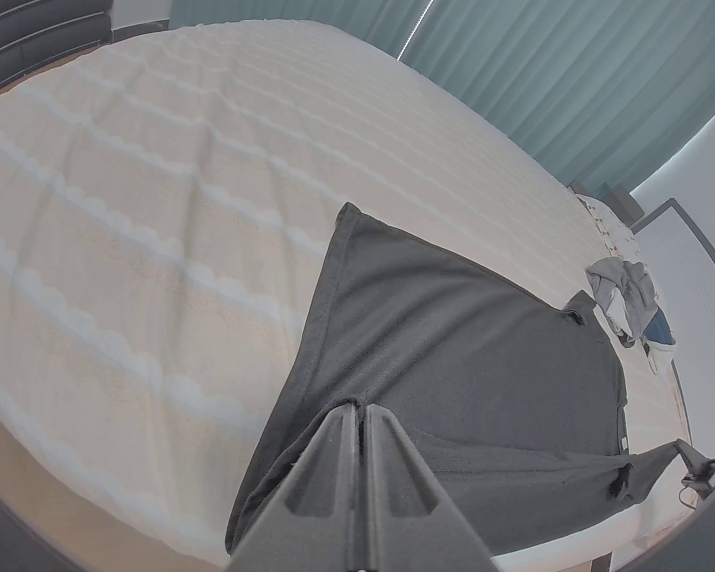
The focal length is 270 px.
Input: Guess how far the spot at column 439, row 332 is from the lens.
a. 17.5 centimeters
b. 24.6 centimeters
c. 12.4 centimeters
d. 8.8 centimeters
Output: b. 24.6 centimeters
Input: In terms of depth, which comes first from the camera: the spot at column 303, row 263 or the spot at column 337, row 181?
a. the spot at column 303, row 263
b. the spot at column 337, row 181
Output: a. the spot at column 303, row 263
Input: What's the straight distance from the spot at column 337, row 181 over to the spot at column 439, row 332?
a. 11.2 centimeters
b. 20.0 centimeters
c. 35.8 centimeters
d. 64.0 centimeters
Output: b. 20.0 centimeters
